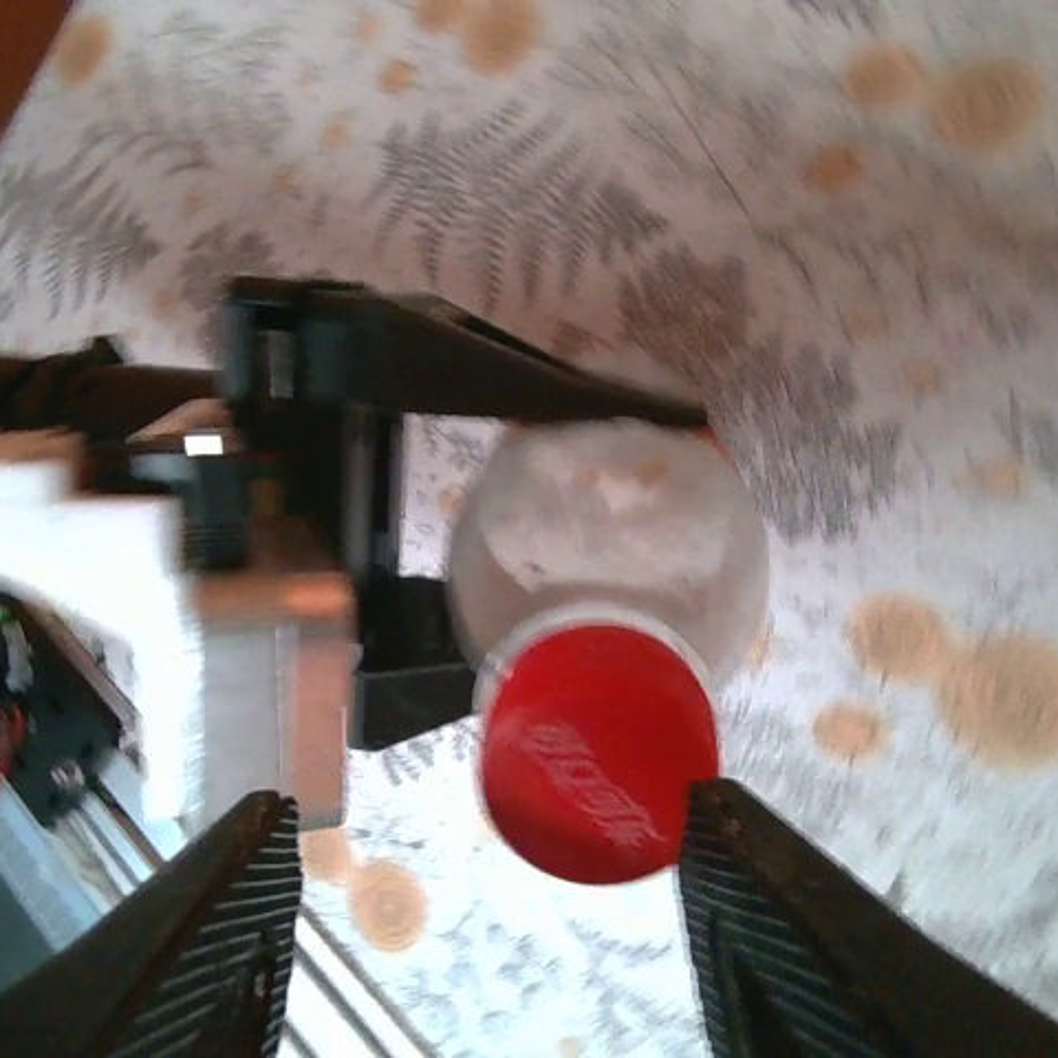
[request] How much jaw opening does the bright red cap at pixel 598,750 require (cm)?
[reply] 2.8 cm.
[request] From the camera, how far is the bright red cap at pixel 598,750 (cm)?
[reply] 9.7 cm.
